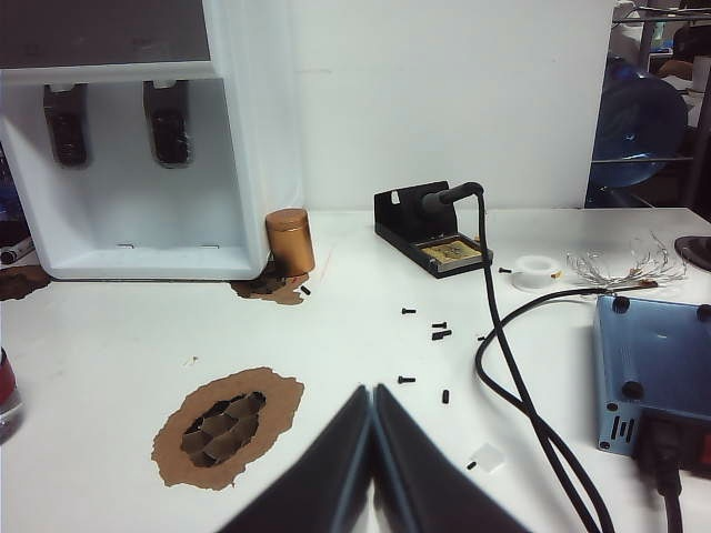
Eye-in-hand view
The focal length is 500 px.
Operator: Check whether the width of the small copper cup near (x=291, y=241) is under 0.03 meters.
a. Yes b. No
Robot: b
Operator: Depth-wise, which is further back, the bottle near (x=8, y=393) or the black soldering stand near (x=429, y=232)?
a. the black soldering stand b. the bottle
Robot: a
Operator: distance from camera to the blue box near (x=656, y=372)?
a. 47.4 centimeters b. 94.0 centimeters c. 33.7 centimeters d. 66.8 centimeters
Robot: c
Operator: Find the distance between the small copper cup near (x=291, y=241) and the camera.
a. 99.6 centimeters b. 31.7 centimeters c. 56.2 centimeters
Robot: c
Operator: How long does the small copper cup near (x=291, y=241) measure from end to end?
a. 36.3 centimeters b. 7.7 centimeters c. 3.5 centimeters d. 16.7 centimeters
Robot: b
